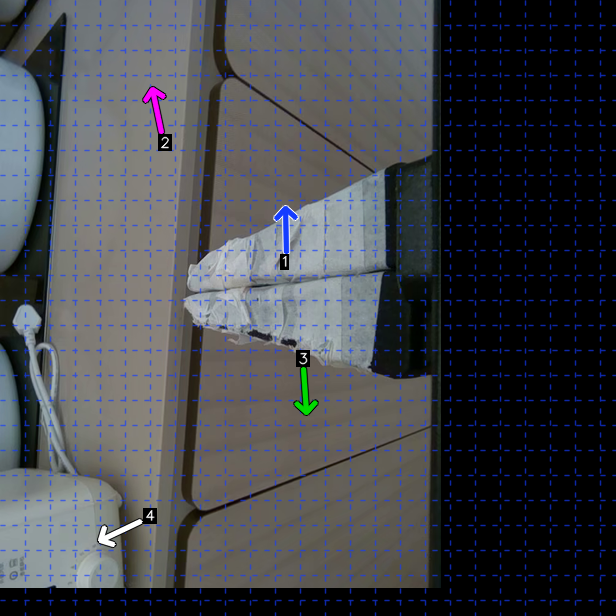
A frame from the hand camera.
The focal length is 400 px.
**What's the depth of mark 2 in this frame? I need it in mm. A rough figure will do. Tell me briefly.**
393 millimetres, roughly.

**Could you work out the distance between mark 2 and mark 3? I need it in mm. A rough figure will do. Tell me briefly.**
I get 379 millimetres.

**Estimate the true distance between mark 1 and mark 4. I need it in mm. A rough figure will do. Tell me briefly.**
It's about 359 millimetres.

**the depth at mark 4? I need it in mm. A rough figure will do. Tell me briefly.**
Depth: 305 millimetres.

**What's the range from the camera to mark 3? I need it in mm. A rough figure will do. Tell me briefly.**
Depth: 464 millimetres.

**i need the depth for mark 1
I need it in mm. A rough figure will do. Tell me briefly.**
The camera is 438 millimetres from mark 1.

